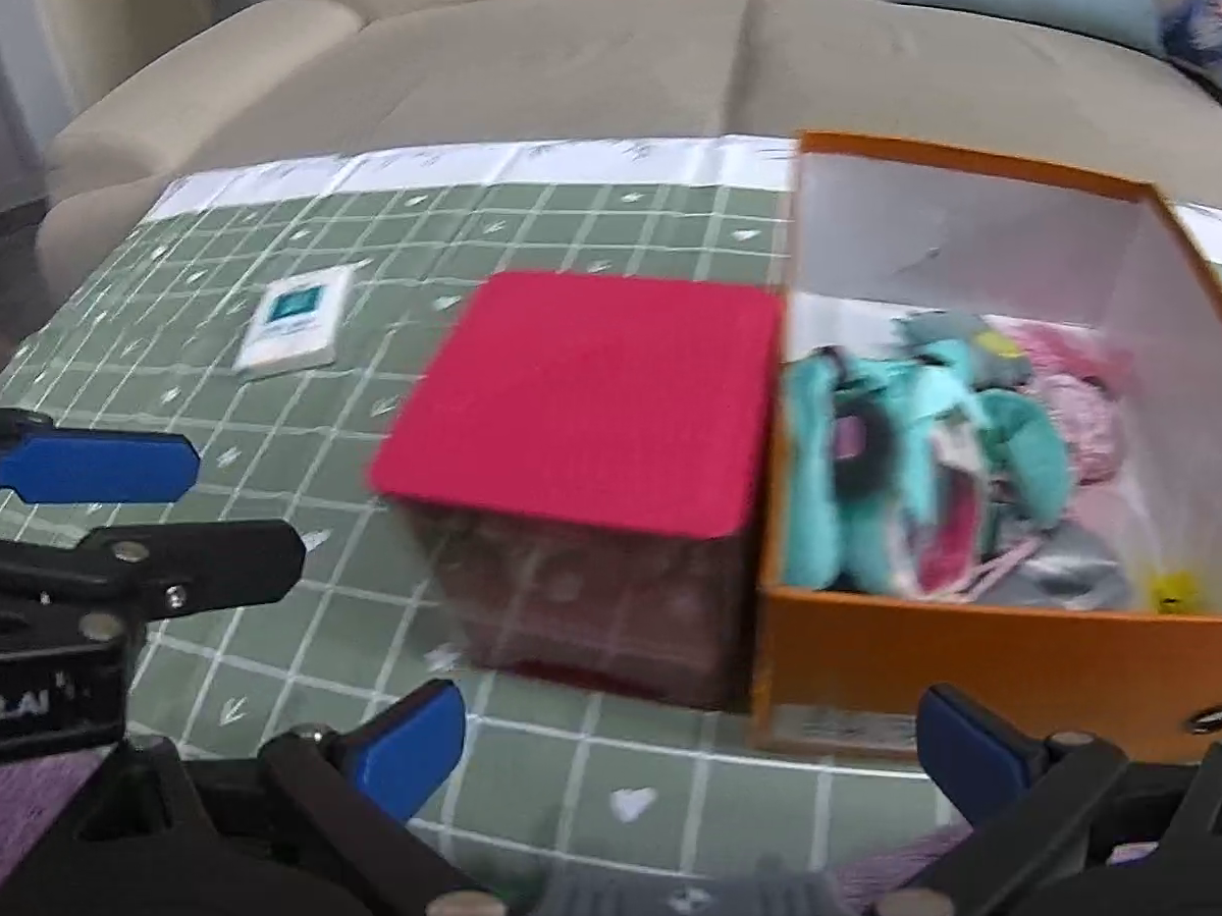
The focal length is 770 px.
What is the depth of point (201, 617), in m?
0.322
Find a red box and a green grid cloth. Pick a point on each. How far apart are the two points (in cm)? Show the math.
Red box: at (572, 455), depth ≈ 22.2 cm
Green grid cloth: at (566, 773), depth ≈ 27.7 cm
Offset across the image ≈ 11.7 cm
Depth offset = 27.7 - 22.2 = 5.5 cm
Straight-line distance = √(offset across the image² + depth offset²) = √(11.7² + 5.5²) = 12.9 cm
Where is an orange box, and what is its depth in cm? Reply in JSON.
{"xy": [889, 221], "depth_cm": 39.9}
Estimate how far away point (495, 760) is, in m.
0.281
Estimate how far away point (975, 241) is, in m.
0.400
